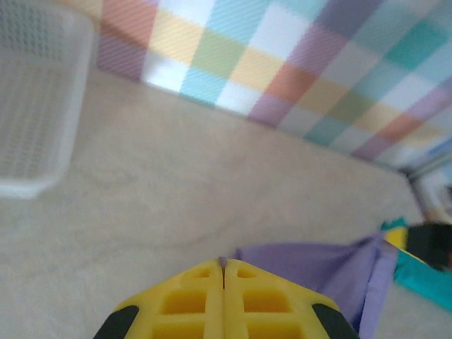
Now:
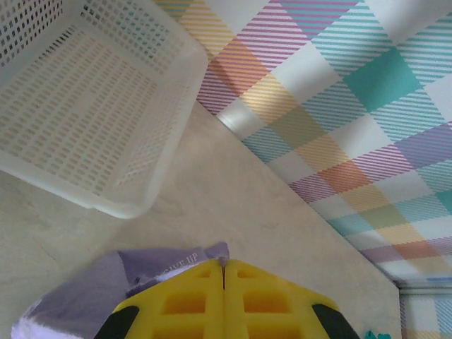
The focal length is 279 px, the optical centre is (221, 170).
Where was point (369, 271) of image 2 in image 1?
[366, 169]
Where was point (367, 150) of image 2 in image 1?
[294, 43]
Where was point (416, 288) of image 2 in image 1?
[422, 167]
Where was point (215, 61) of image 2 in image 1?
[104, 22]
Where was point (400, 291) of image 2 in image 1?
[409, 177]
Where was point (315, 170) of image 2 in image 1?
[260, 90]
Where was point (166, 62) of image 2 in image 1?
[57, 45]
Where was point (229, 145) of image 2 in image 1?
[165, 102]
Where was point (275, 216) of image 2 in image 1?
[239, 151]
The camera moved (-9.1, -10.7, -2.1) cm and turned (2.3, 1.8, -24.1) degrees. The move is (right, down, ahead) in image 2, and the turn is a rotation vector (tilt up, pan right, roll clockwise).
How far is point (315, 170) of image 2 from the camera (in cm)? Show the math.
In image 1: (260, 90)
Lens distortion: small
Corrected for the turn = (260, 90) rotated by (-2.3, -1.8, 24.1) degrees = (278, 123)
Disparity in y = 123 − 170 = -47 px
Pixels from centre = 123 − 170 = -47 px
Depth = (focal length × move down − pixels from centre × move ahead) / disparity = (279 × (-10.7) − (-47) × (-2.1)) / (-47) = (-2985.3 − 98.7) / (-47) = -3084 / (-47) = 65.6 cm
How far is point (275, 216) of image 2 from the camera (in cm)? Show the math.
In image 1: (239, 151)
Lens distortion: small
Corrected for the turn = (239, 151) rotated by (-2.3, -1.8, 24.1) degrees = (234, 169)
Disparity in y = 169 − 216 = -47 px
Pixels from centre = 169 − 170 = -1 px
Depth = (focal length × move down − pixels from centre × move ahead) / disparity = (279 × (-10.7) − (-1) × (-2.1)) / (-47) = (-2985.3 − 2.1) / (-47) = -2987.4 / (-47) = 63.6 cm
